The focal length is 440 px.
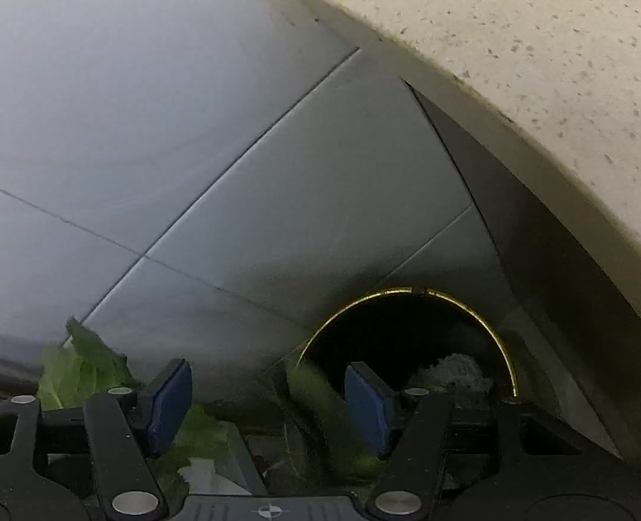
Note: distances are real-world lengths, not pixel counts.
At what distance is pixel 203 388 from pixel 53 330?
20.4cm

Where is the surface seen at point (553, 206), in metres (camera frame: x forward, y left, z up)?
(0.122, -0.071, 0.016)

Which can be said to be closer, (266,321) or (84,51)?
(84,51)

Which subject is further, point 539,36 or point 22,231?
point 22,231

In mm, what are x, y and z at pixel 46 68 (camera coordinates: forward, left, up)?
(183, 139, 101)

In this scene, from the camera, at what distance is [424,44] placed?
134 millimetres

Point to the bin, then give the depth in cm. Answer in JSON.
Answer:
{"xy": [408, 336], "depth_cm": 48.0}

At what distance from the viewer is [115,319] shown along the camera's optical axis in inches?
13.41

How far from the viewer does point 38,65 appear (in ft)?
0.59

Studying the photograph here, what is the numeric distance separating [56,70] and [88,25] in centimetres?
2.9

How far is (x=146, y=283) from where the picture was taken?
32.8 cm

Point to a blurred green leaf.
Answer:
[322, 411]

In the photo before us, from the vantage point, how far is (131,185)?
0.26 meters

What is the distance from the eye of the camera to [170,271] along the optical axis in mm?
330

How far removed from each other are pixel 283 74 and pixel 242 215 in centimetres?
11.2

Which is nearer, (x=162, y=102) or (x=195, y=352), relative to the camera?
(x=162, y=102)

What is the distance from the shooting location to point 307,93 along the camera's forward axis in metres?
0.27

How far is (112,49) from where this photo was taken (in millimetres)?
195

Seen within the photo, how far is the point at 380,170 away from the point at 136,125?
7.56 inches
